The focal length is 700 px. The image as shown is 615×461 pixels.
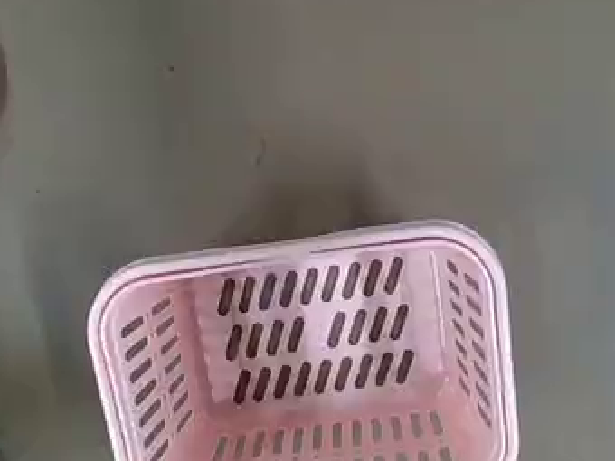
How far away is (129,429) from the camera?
18.95 inches

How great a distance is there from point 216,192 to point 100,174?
99mm

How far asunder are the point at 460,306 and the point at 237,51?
0.271 meters

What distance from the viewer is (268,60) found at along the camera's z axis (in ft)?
1.909

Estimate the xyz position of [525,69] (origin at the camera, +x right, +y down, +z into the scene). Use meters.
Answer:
(0.175, -0.128, 0.568)

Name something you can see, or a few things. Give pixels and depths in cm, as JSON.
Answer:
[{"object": "basket", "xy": [306, 375], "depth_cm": 61.4}]

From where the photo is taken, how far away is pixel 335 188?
1.938 feet

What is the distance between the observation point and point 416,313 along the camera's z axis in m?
0.601

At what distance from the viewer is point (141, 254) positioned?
609 millimetres

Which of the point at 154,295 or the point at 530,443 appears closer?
the point at 154,295

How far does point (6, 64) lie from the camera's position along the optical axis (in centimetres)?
59.7

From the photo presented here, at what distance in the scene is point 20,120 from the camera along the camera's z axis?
0.602 meters

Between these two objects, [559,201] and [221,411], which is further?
[221,411]

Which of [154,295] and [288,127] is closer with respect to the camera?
[154,295]

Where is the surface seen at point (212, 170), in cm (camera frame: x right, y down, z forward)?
(-7.9, -4.9, 59.6)

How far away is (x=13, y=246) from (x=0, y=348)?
9.4cm

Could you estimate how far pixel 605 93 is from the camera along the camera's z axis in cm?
56.6

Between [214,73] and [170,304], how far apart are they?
0.631 feet
